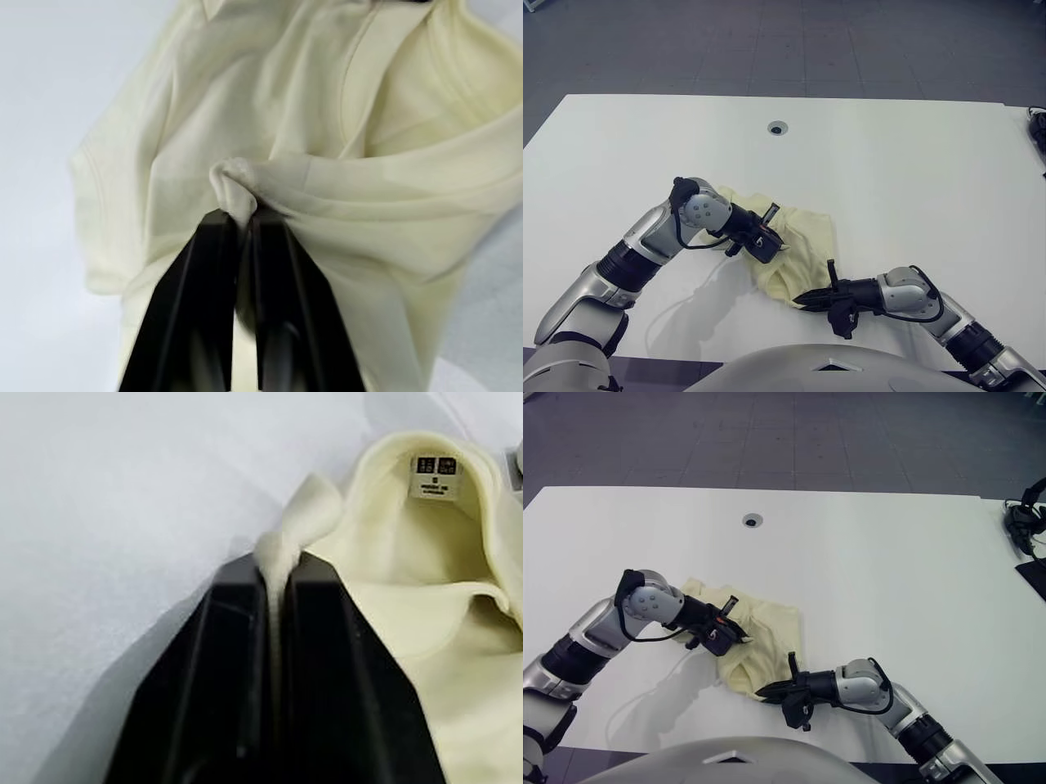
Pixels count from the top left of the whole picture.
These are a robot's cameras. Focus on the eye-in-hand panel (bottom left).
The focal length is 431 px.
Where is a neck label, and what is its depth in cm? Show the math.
Location: (437, 476)
Edge pixels: (413, 476), (460, 480)
Size in the image = √((460 − 413)² + (480 − 476)²) = 47 px
Physical size ≈ 1.4 cm
Depth = focal length × physical size ÷ size in the image = 431 × 1.4 ÷ 47 = 12.8 cm
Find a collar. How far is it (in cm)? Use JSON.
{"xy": [391, 501], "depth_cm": 12.6}
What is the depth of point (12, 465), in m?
0.090
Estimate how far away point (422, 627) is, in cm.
11.0
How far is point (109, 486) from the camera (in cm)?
10.1
